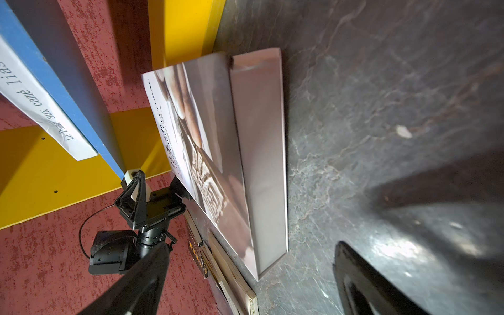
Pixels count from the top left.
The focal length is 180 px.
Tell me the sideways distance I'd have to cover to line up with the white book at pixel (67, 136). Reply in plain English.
Approximately 21.9 cm to the left.
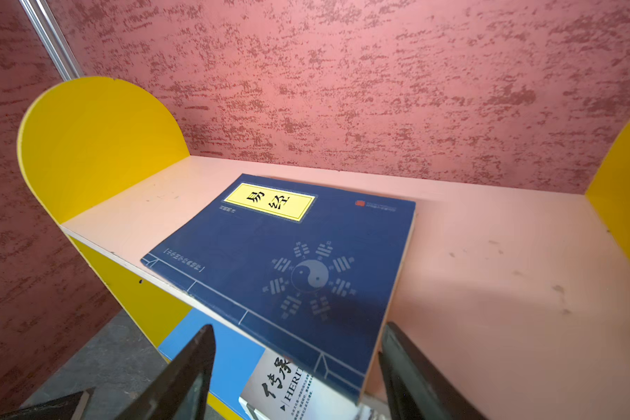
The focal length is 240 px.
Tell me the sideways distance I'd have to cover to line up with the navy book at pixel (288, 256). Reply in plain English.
Approximately 0.6 cm to the left.
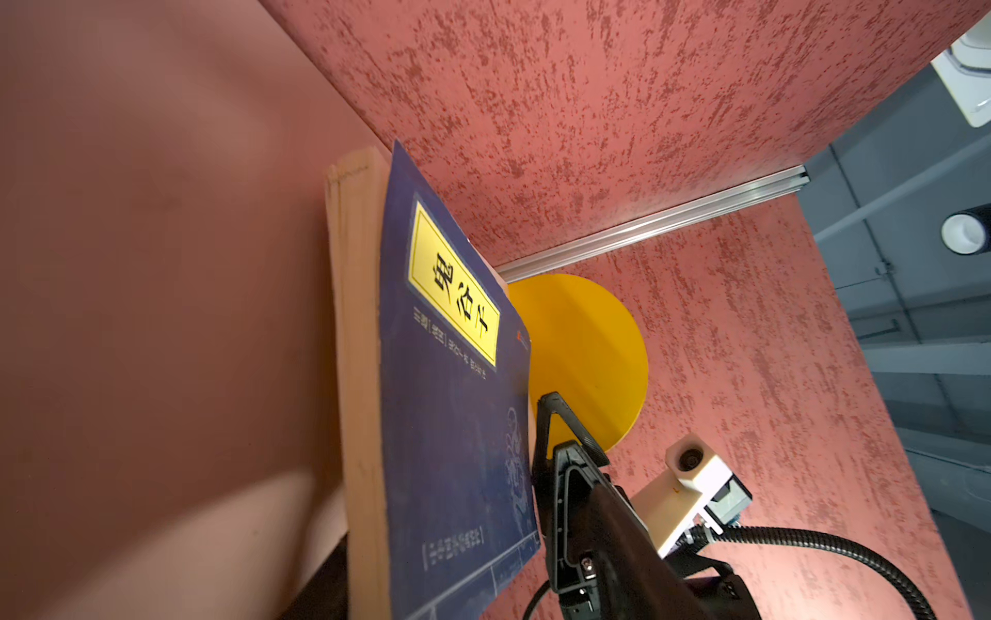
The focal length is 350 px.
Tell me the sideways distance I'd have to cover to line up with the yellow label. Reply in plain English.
Approximately 2.0 cm to the left.
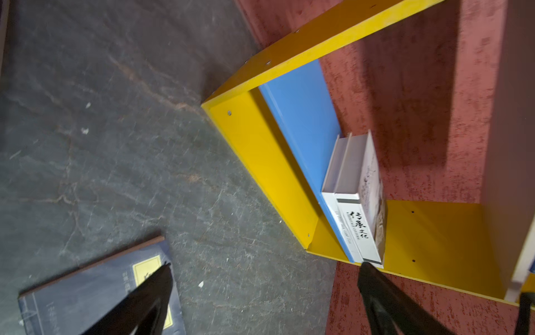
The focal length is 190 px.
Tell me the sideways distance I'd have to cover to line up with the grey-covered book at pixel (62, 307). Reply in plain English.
Approximately 21.3 cm to the left.
